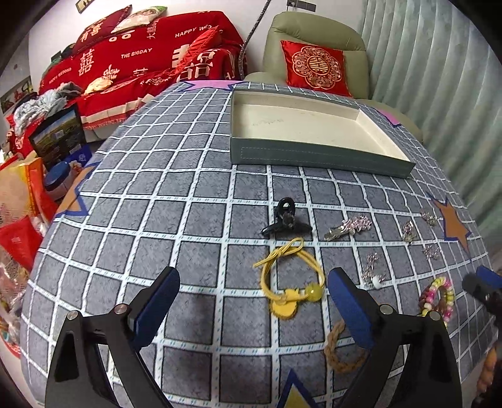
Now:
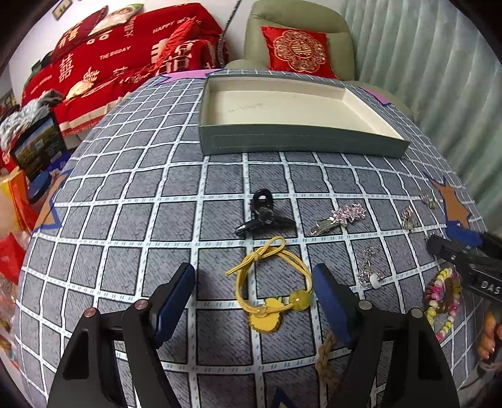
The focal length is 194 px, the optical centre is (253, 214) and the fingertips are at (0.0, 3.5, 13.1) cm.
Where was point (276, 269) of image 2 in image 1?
[294, 266]
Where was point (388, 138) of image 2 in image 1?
[396, 160]
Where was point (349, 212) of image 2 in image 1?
[357, 223]
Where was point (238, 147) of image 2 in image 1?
[263, 159]
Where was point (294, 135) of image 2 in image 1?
[312, 152]
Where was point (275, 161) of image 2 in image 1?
[295, 174]
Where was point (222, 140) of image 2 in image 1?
[250, 152]
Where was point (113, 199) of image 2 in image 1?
[145, 194]
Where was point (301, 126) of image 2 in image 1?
[318, 145]
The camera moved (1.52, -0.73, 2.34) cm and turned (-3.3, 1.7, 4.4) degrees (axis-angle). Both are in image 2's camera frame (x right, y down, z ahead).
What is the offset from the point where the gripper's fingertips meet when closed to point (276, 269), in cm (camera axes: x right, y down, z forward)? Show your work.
Same point in image 1: (294, 266)
Lens distortion: small
Without the rotation = (294, 266) rotated by (3.3, -1.7, -4.4) degrees = (291, 251)
Disparity in y = 251 − 269 = -18 px
Pixels from centre = 251 − 214 = 37 px
Depth = (focal length × move down − pixels from centre × move ahead) ÷ disparity = (194 × (-0.73) − 37 × 2.34) ÷ (-18) = (-141.62 − 86.58) ÷ (-18) = -228.2 ÷ (-18) = 12.7 cm
Right of the camera = (x − centre x) × depth ÷ focal length = (276 − 253) × 12.7 ÷ 194 = 1.5 cm
Down from the camera = (y − centre y) × depth ÷ focal length = (269 − 214) × 12.7 ÷ 194 = 3.6 cm
From the fingertips = (right, down, depth) − fingertips = (1.5, 3.6, 12.7) − (0.0, 3.5, 13.1) = (1.5, 0.1, -0.4) cm
Between the fingers? yes
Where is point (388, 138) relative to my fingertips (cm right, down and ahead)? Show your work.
Same point in image 1: (396, 160)
Lens distortion: too large to triangulate
Depth ≈ 19.3 cm
Right of the camera ≈ 17.7 cm
Down from the camera ≈ -9.9 cm
From the fingertips = (right, down, depth) − fingertips = (17.7, -9.9, 19.3) − (0.0, 3.5, 13.1) = (17.7, -13.4, 6.2) cm
Between the fingers? no
